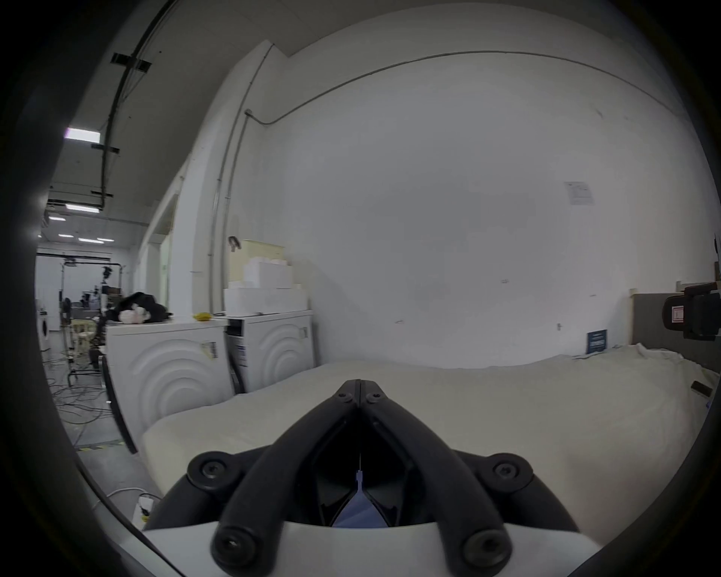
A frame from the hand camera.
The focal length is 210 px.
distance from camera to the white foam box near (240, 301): 0.976 m.
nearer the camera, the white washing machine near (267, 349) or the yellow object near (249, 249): The white washing machine.
